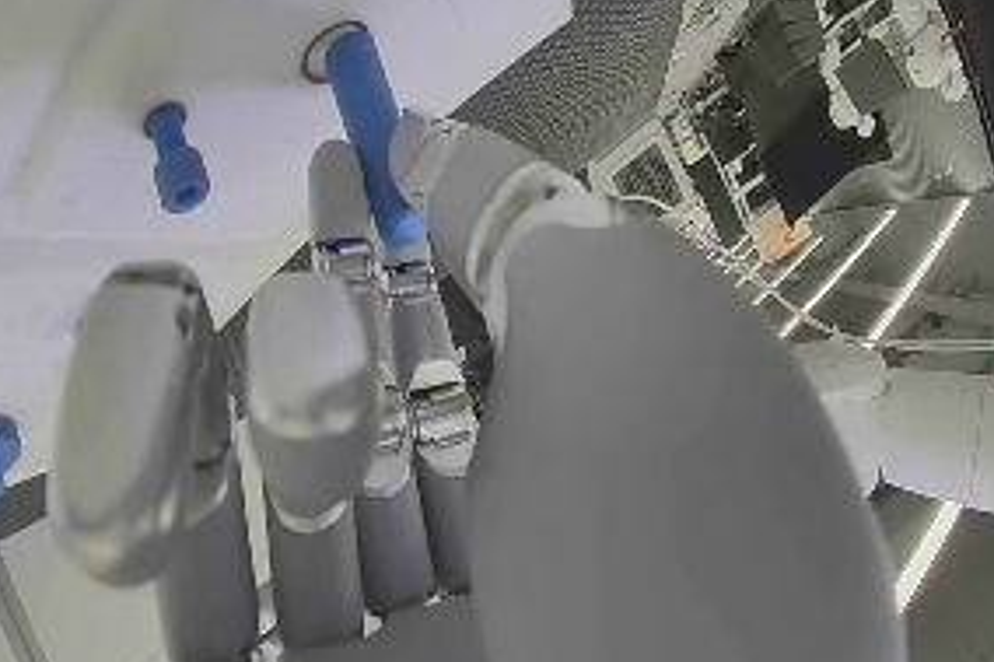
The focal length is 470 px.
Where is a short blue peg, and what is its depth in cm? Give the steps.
Position in the image: (176, 155)
Edge pixels: (166, 102), (187, 212)
Span in the image = sqrt((187 - 166)^2 + (212 - 102)^2) = 112 px
Real span: about 2.4 cm
Depth = focal length * real span / span in the image = 470 * 2.4 / 112 = 10.1 cm
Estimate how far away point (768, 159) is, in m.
2.219
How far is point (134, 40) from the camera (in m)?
0.074
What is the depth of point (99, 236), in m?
0.111
